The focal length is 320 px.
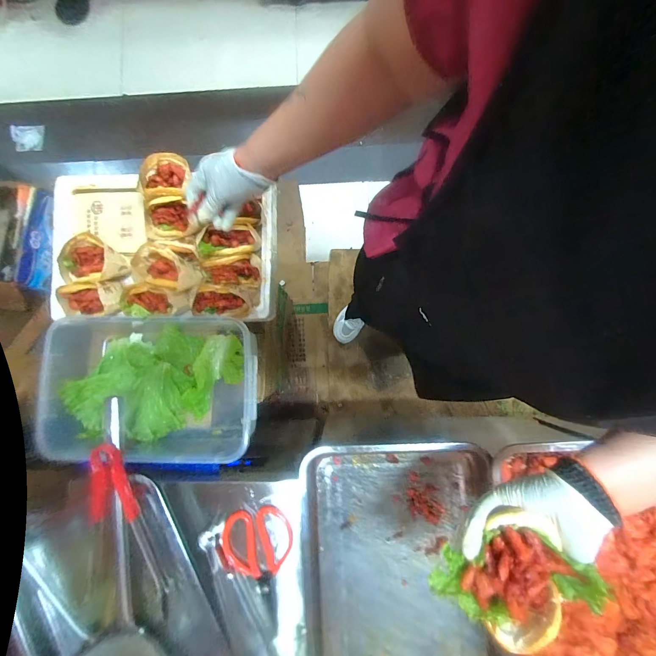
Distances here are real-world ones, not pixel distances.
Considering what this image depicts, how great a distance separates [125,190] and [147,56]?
1363 millimetres

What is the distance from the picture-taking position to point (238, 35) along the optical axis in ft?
4.883

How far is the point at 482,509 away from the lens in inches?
12.74

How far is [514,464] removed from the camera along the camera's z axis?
19.66 inches

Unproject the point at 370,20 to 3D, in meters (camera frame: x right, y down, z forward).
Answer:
(0.041, -0.293, 0.306)

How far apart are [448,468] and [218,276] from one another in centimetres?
51.6

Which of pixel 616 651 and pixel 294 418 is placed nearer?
pixel 616 651

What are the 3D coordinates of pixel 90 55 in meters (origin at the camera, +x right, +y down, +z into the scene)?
(-1.068, -1.224, 1.444)

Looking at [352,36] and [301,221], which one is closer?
[352,36]

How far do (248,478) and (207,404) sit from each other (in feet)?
0.627

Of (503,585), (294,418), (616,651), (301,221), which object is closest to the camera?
(503,585)

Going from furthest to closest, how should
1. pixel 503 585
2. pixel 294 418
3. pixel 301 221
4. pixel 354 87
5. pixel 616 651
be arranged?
pixel 301 221
pixel 294 418
pixel 616 651
pixel 354 87
pixel 503 585

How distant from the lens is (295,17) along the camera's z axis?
142.4 cm

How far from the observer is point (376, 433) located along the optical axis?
1.284 m

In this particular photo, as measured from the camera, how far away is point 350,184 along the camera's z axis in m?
1.405

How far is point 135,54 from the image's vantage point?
149.0 cm

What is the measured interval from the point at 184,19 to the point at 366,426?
1.939 metres

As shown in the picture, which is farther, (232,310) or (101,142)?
(101,142)

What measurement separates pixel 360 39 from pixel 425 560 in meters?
0.696

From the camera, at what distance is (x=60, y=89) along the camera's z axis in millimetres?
1491

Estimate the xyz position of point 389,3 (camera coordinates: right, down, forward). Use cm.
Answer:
(5.6, -29.7, 29.4)

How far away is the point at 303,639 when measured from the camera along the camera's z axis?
0.517m

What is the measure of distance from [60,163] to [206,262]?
1.432 meters
